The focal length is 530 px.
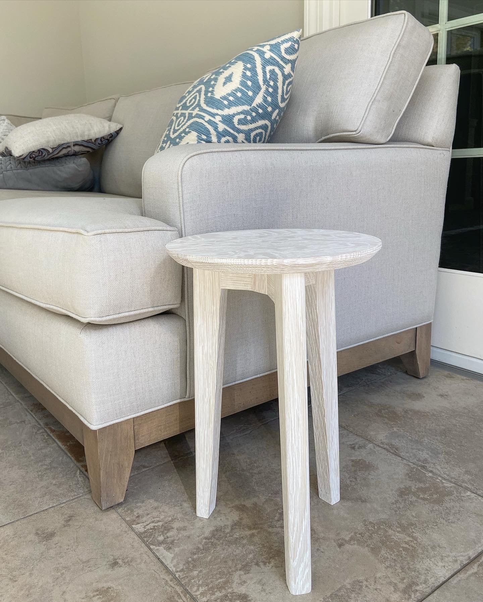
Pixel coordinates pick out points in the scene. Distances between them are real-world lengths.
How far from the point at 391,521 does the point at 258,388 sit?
1.18 ft

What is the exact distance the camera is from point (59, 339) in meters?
0.93

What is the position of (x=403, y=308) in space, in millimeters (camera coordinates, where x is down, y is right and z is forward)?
(18, 405, 1333)

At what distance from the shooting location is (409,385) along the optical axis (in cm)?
142

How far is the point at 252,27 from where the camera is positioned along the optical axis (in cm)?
207

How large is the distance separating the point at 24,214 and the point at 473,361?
1.20 m

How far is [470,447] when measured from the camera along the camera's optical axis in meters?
1.10

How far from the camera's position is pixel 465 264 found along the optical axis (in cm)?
148

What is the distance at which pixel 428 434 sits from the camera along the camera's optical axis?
3.80 feet

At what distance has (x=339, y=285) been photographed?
117 cm

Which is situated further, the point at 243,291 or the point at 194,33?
the point at 194,33

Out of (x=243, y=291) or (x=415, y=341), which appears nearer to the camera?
(x=243, y=291)

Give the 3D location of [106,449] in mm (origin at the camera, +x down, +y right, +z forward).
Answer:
(253, -230, 910)

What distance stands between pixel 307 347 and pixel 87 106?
187cm

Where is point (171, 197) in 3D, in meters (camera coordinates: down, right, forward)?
(-0.18, -0.12, 0.92)

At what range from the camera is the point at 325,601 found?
2.35 ft

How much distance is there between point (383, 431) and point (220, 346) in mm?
517

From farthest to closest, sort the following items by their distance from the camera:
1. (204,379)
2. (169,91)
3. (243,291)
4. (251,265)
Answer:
(169,91), (243,291), (204,379), (251,265)

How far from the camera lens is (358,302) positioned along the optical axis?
1223 millimetres

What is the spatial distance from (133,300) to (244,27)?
165cm

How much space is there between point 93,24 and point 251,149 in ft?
8.60

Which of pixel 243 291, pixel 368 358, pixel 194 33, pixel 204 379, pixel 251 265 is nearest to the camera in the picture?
pixel 251 265

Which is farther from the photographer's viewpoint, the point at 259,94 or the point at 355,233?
the point at 259,94
